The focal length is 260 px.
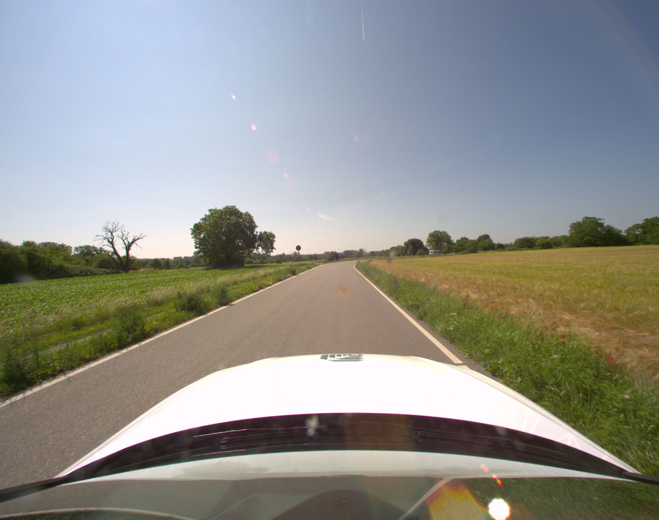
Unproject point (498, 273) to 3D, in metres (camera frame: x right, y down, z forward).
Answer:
(10.48, 0.83, 15.74)

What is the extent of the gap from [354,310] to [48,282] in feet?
170

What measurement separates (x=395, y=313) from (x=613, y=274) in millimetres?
12783

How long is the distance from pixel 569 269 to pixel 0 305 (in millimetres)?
35599

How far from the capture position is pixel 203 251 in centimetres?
6053

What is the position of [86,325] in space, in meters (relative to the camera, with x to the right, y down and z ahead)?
(-8.06, 2.15, 8.95)

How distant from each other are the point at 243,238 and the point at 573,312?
61833 millimetres

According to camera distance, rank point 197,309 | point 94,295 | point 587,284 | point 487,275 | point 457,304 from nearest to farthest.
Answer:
point 457,304, point 197,309, point 587,284, point 487,275, point 94,295

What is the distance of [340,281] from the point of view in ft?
52.6

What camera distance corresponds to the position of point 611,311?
491cm

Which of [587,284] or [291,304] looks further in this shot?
[587,284]

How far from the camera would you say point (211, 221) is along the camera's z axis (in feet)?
186

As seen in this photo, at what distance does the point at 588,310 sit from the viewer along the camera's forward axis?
4825 mm

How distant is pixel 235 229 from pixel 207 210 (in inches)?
467

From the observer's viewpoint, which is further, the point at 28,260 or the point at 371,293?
the point at 28,260

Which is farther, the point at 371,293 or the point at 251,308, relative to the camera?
the point at 371,293

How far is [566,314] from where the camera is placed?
4.78m

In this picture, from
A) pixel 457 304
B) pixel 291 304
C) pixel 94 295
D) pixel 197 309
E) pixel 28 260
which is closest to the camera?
pixel 457 304

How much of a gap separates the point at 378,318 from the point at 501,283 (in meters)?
6.52

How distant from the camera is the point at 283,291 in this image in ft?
38.6

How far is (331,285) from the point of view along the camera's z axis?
46.3 feet

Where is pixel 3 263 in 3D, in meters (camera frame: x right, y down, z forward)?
(-49.36, 0.51, 41.13)

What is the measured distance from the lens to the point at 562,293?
23.0 feet
